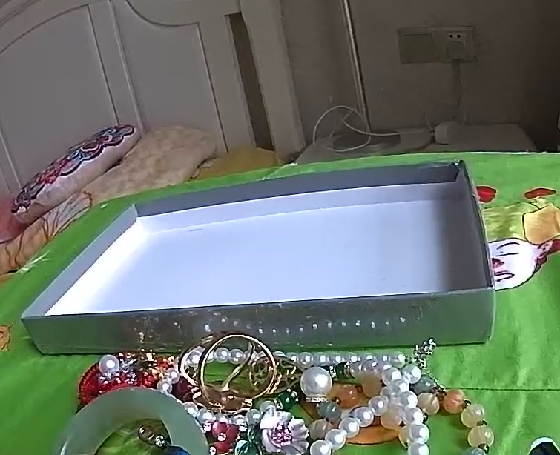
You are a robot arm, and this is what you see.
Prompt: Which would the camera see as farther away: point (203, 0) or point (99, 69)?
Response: point (99, 69)

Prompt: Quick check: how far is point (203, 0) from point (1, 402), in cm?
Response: approximately 103.2 cm

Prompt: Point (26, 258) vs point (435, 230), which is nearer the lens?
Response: point (435, 230)

